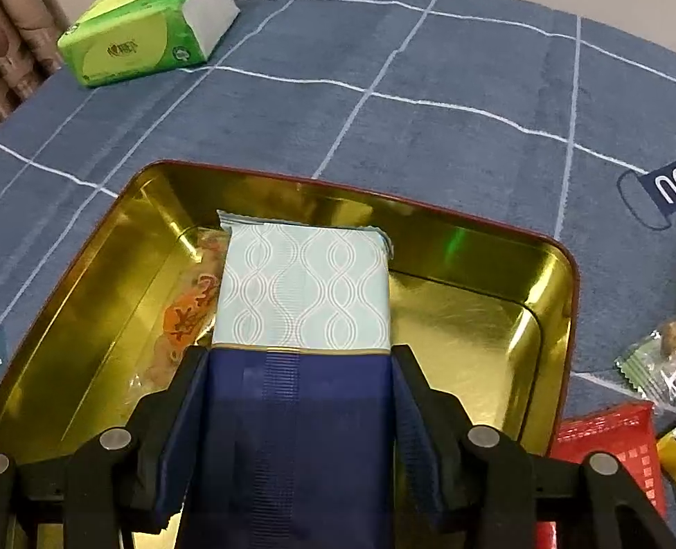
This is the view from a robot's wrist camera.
Query: The spot at pixel column 396, row 182 or the spot at pixel column 248, row 512: which one is farther away from the camera? Format: JSON
Result: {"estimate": "spot at pixel column 396, row 182"}
Query: Is it the case that the spot at pixel column 27, row 486 lies farther from the camera than the spot at pixel column 399, row 221? Format: JSON
Result: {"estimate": false}
Query: Where along the depth axis is the spot at pixel column 592, row 296, counting from the camera? (in m) Format: JSON
Result: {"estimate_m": 0.163}
Query: Any idea how far the spot at pixel column 582, row 374 is from the spot at pixel column 68, row 63? (in m) Format: JSON
Result: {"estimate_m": 0.426}
Query: Camera distance of the spot at pixel column 582, row 374? (in m) Format: JSON
Result: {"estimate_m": 0.148}
